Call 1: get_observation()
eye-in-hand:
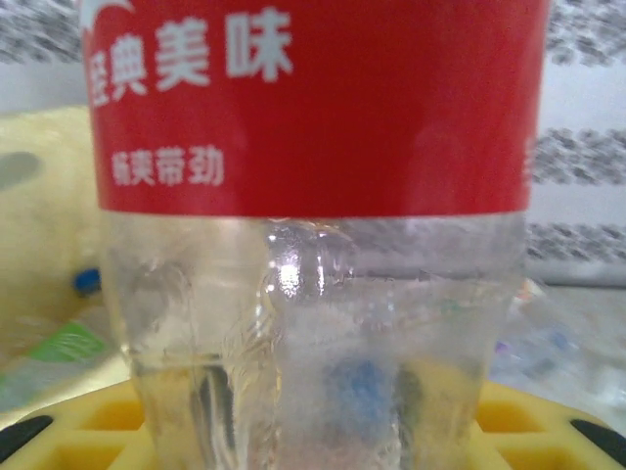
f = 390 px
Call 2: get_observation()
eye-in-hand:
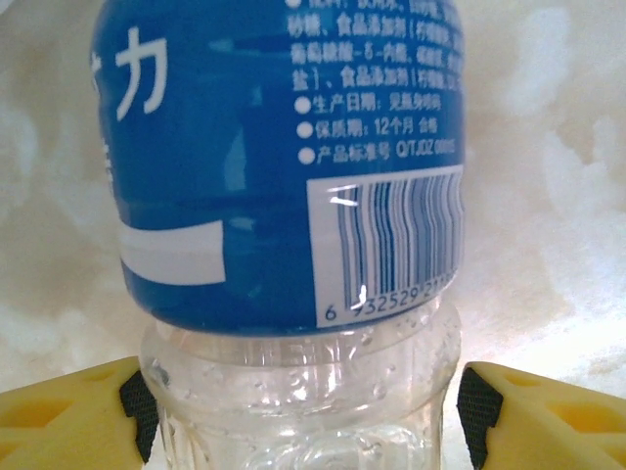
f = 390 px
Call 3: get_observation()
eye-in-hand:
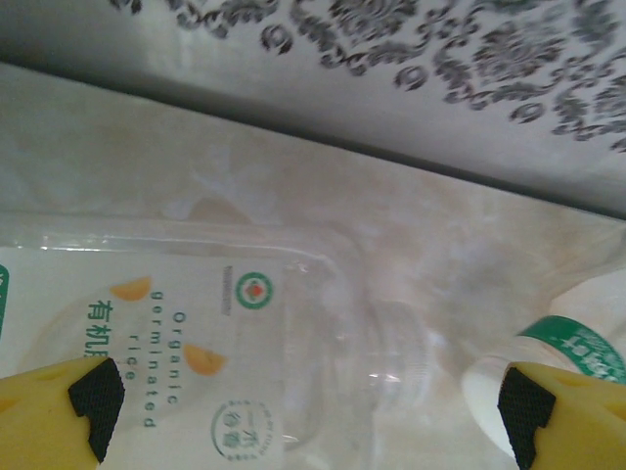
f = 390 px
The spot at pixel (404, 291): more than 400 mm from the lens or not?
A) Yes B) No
B) No
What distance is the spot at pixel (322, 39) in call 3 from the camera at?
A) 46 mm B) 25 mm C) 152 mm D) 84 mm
C) 152 mm
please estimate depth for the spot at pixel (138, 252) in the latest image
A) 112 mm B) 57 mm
A) 112 mm
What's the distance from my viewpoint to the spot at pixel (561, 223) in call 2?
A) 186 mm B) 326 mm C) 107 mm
C) 107 mm
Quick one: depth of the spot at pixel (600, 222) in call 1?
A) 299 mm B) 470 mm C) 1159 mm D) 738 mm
B) 470 mm
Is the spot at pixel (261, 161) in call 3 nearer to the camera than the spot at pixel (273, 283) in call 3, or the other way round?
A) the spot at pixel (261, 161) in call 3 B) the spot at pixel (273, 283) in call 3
B) the spot at pixel (273, 283) in call 3
